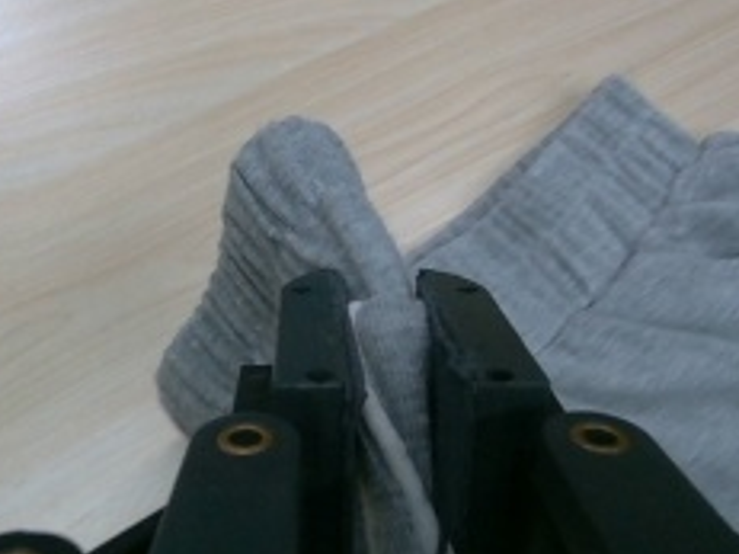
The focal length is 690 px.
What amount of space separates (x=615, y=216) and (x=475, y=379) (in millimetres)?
187

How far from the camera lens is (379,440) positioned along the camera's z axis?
91 millimetres

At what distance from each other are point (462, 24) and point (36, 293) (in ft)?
0.63

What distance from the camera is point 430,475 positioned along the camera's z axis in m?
0.09

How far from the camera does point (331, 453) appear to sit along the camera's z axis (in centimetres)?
7.8

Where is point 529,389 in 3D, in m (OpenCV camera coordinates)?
(0.017, 0.012, 0.077)

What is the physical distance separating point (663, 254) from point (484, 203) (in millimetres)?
64

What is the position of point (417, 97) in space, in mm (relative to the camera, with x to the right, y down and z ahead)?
(18, -68, 264)

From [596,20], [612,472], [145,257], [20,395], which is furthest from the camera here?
[596,20]

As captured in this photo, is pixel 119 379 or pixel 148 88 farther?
pixel 148 88

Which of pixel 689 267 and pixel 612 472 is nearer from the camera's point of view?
pixel 612 472

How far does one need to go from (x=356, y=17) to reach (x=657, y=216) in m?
0.14

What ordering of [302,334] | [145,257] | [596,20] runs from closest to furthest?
[302,334] → [145,257] → [596,20]

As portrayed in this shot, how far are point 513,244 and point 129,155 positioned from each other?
0.14 m

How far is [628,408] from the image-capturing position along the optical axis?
21.8 centimetres

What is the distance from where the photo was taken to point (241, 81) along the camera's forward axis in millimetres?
256

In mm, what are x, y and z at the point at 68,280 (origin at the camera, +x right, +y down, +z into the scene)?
(-96, 1, 214)

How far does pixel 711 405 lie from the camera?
8.79 inches

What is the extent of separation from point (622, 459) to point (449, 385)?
23mm

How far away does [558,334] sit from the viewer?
22.5 centimetres

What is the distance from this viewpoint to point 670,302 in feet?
0.78

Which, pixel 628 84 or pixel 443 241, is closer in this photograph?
pixel 443 241

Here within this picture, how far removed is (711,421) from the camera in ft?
0.72
